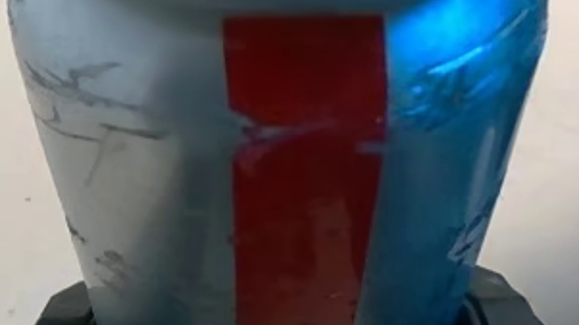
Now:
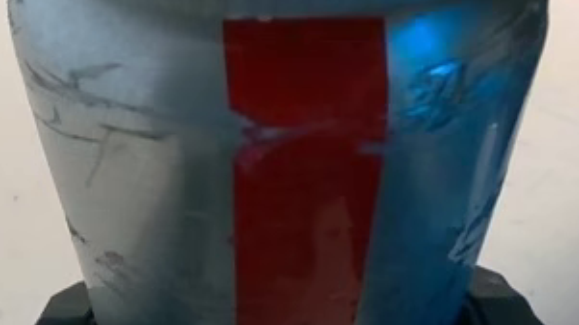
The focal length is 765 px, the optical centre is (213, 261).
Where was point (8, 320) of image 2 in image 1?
[17, 320]
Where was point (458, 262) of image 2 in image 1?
on the gripper
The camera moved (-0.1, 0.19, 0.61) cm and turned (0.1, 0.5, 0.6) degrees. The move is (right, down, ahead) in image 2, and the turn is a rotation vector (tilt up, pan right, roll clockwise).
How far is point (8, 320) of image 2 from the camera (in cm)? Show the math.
Same point in image 1: (17, 320)
Lens distortion: small
Without the rotation = (17, 320) rotated by (-0.1, -0.5, -0.6) degrees = (10, 324)
Parallax in y = 324 - 320 = 4 px, too small to triangulate
Depth by eye: about 26.4 cm
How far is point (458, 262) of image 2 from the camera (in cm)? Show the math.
Same point in image 1: it moves with the camera, so can't triangulate
Depth by eye: about 9.7 cm
